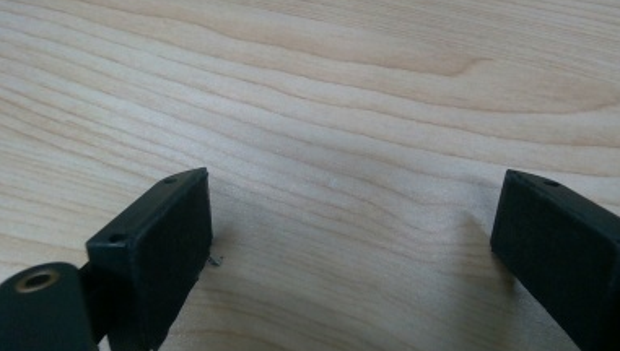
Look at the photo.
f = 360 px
If I'm looking through this camera, how far away is the spot at (x=376, y=108) in millimeters?
Answer:
123mm
What's the depth of the spot at (x=537, y=329) in this frame in millimeters?
Answer:
90mm
How far from the spot at (x=376, y=108) is the spot at (x=482, y=38) in millimeters?
Answer:
57mm
Between the spot at (x=482, y=38) and the spot at (x=401, y=343), which is at greater depth?
Answer:
the spot at (x=482, y=38)
So how far away from us is the spot at (x=241, y=228) in this picture in millimeters?
Answer:
105mm
I'm checking: the spot at (x=34, y=69) further than 90mm from the camera? Write 1 for yes and 0 for no.
Answer:
1
The spot at (x=619, y=25) — depth in millimeters?
Answer:
139mm
